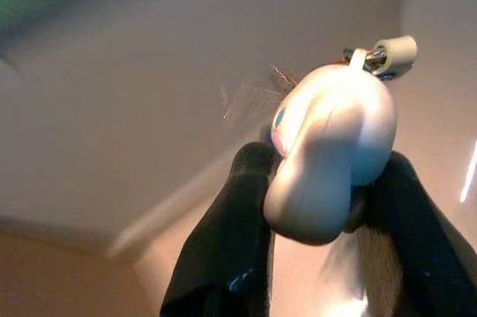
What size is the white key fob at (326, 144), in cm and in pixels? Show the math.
Real size ≈ 3.8 cm
Endpoints: (272, 226), (372, 75)
Apparent size = sqrt((372 - 272)^2 + (226 - 75)^2) = 181 px
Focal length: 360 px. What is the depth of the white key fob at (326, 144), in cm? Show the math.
Distance = focal length * real size / apparent size = 360 * 3.8 / 181 = 7.6 cm
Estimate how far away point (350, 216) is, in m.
0.077
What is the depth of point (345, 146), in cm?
7.0
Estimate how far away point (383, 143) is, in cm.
7.3
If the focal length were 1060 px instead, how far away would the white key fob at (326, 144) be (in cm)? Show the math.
Distance = focal length * real size / apparent size = 1060 * 3.8 / 181 = 22.3 cm
